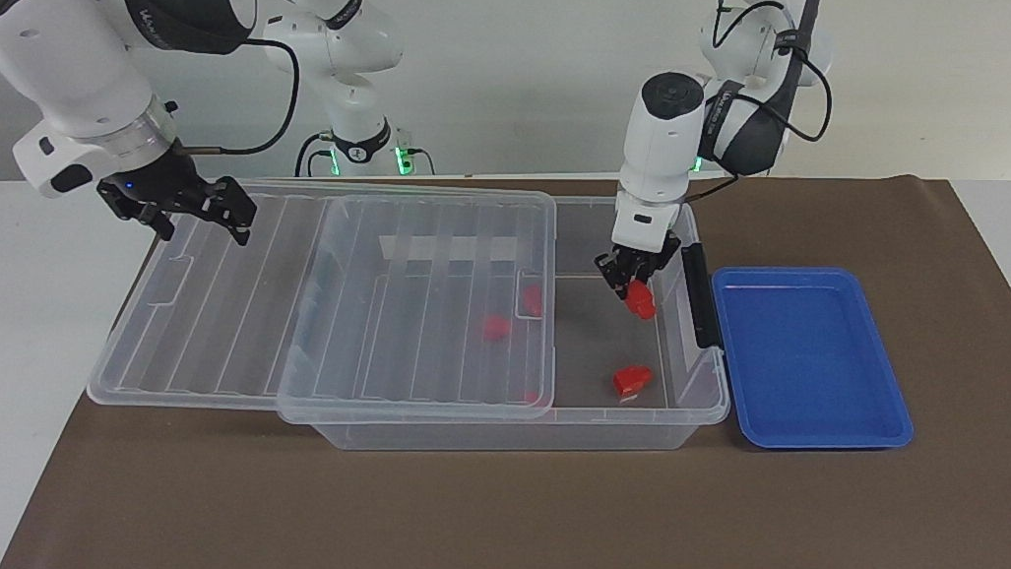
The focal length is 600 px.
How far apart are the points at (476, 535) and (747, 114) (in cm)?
65.3
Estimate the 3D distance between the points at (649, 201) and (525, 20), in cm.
109.3
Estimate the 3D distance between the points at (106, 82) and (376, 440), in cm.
58.2
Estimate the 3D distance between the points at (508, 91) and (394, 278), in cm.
110.6
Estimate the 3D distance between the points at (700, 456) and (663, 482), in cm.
7.4
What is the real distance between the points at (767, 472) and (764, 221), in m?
0.507
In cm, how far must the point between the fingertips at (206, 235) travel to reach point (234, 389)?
19.3
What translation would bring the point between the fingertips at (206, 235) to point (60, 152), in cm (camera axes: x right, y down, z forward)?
-1.5, -5.4, -19.9
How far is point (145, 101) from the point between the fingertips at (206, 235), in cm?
22.3
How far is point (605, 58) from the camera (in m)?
1.727
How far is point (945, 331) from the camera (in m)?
1.050
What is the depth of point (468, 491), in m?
0.874
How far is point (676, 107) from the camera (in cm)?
65.9
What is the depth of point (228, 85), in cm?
173.9
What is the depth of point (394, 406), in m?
0.749
